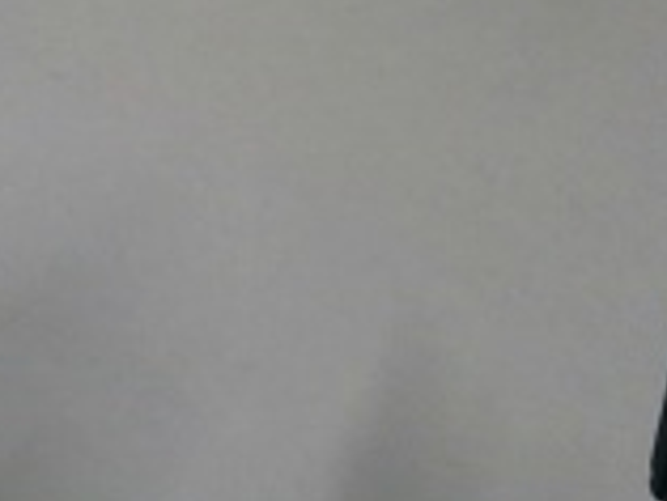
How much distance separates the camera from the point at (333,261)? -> 16.7 cm
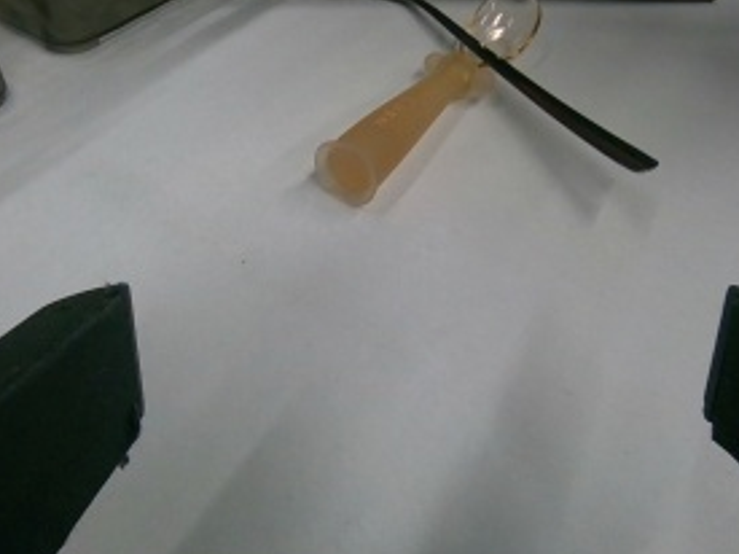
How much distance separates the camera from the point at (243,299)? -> 14.8 cm
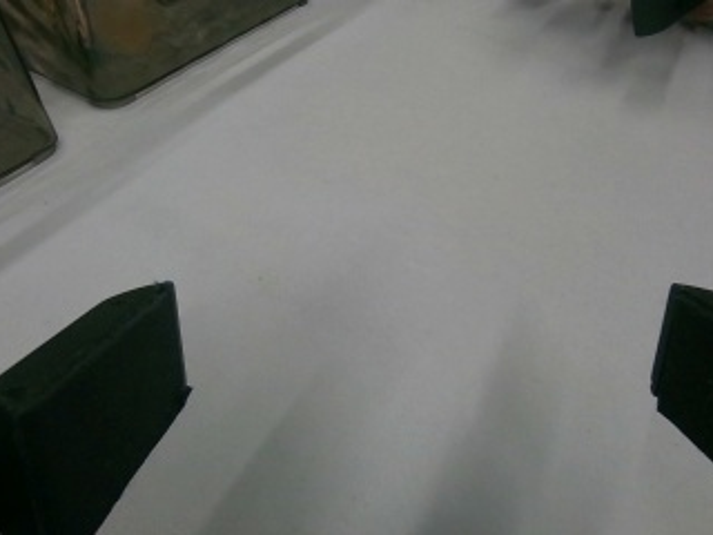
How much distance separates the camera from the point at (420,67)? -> 24.7 cm
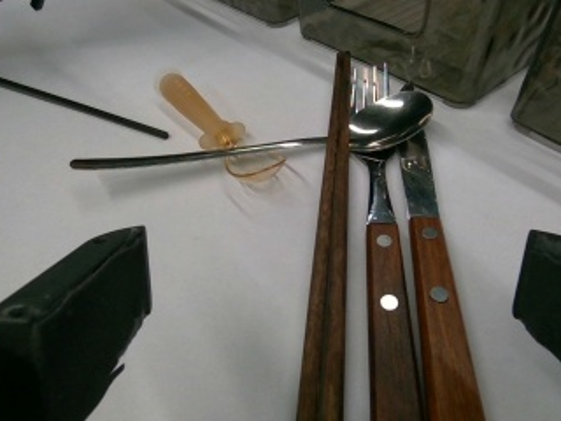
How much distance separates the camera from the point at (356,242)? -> 16.0 cm
